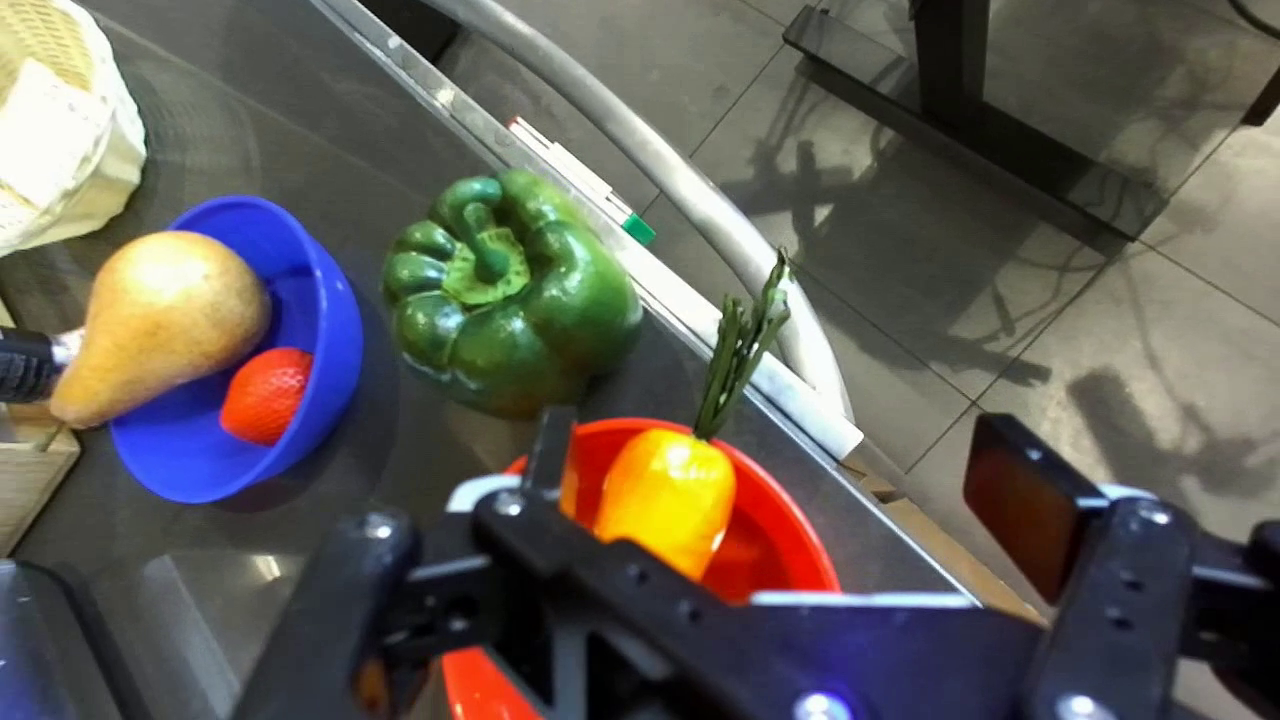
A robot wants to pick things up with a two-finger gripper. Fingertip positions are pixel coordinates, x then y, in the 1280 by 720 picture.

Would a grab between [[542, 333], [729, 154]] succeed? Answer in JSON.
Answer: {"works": false, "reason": "finger_hits_object"}

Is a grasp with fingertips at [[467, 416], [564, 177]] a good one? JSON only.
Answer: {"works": true}

